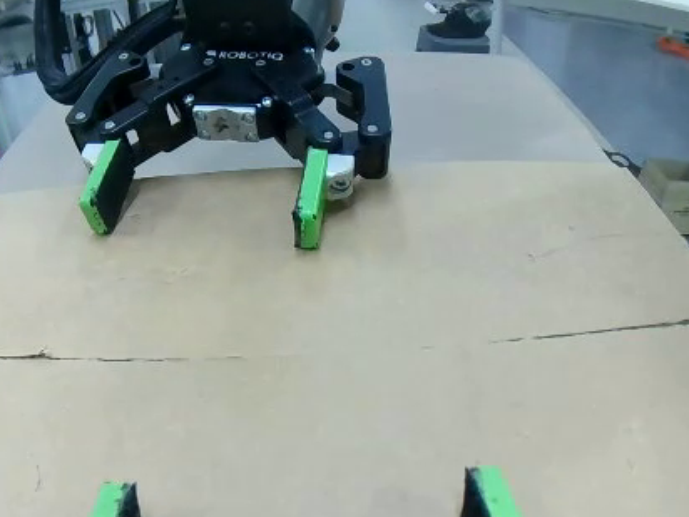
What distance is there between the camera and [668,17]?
1244mm

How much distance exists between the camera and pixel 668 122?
2.790 meters

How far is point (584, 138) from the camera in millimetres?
566

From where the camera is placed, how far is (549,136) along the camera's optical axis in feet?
1.847

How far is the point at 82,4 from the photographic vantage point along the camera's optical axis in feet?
5.528

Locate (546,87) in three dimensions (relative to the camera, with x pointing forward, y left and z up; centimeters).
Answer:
(66.7, -23.8, 20.2)

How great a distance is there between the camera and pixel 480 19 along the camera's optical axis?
222.8 cm

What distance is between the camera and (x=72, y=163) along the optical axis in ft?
1.687

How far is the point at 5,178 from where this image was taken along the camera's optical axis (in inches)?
19.78

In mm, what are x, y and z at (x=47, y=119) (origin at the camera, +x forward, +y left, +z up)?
(603, 324, 161)

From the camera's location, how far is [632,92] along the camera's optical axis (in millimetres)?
3078

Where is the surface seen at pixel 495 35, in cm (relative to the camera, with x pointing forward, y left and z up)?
(151.0, -41.0, 59.3)
